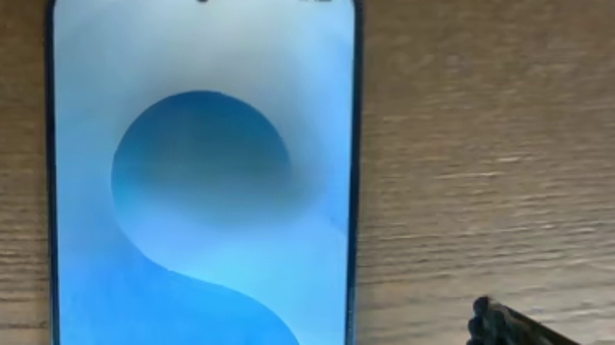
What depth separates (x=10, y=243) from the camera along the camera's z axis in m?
0.131

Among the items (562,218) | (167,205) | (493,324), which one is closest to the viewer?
(493,324)

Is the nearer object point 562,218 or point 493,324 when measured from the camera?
point 493,324

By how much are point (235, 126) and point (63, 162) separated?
0.044 m

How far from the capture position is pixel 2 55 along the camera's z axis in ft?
0.409

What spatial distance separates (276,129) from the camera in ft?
0.434

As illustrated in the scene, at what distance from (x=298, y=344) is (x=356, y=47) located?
7.7cm

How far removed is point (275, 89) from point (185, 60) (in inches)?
0.90

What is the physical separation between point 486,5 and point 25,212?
0.130 meters

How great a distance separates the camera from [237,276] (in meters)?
0.136

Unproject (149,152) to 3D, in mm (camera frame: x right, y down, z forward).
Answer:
(-39, -5, 129)

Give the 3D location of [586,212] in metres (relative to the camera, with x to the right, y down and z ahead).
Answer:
(0.072, 0.010, 0.153)

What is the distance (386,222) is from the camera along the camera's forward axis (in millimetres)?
145

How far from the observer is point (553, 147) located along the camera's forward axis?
149 millimetres

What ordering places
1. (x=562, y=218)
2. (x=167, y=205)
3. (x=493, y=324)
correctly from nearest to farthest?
(x=493, y=324)
(x=167, y=205)
(x=562, y=218)

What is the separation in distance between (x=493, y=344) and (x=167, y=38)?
0.305 ft

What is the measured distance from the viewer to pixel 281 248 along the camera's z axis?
137 mm

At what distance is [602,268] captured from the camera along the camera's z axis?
0.156 metres

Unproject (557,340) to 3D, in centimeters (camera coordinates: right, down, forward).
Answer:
(3.5, 2.4, 8.3)

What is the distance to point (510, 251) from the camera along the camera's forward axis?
151mm

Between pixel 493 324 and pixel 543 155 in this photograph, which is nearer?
pixel 493 324
